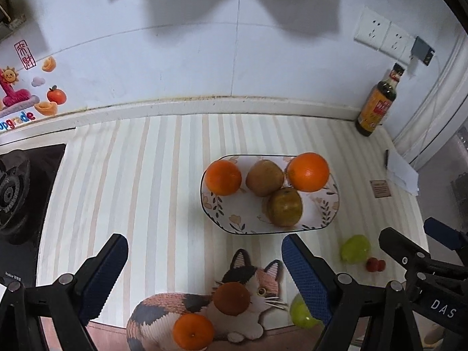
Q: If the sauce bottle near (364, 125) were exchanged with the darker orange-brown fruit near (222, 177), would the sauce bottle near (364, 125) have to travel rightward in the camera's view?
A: No.
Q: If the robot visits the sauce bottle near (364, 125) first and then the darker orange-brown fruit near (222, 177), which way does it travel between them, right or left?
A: Left.
